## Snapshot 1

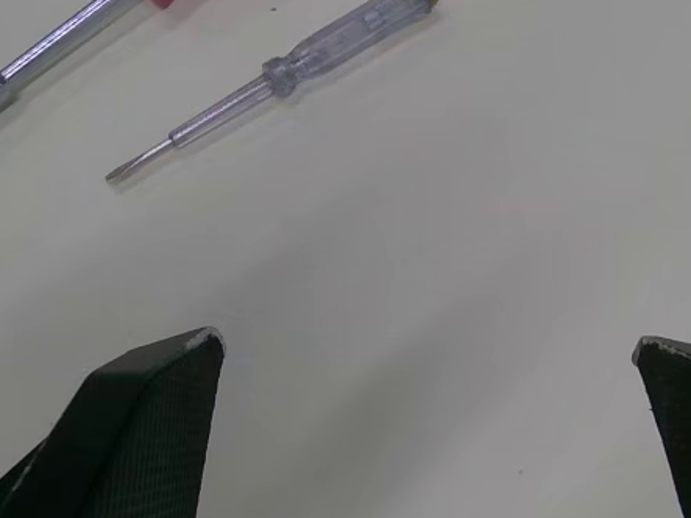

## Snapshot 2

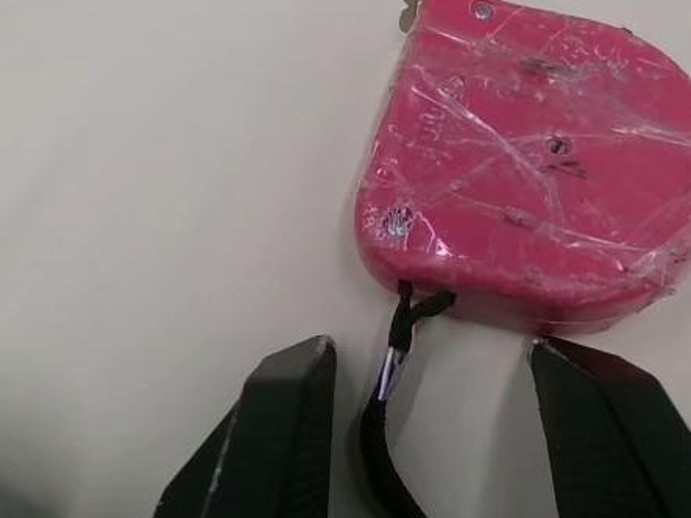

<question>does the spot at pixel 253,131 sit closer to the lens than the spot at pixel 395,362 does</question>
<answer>no</answer>
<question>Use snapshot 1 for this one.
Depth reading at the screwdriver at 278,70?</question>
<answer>About 212 mm.</answer>
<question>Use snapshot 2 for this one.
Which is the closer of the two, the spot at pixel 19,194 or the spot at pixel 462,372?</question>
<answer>The nearer one is the spot at pixel 462,372.</answer>
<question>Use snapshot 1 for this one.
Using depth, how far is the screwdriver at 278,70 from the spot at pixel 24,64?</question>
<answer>My estimate is 79 mm.</answer>
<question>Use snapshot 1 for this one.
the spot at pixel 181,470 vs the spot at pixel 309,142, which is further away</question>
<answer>That would be the spot at pixel 309,142.</answer>
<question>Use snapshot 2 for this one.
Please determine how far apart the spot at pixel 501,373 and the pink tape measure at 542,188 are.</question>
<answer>Straight line: 32 mm.</answer>
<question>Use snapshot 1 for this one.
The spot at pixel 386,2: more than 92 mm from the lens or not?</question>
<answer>yes</answer>
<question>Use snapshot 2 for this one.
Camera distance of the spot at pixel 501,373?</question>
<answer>Depth: 103 mm.</answer>
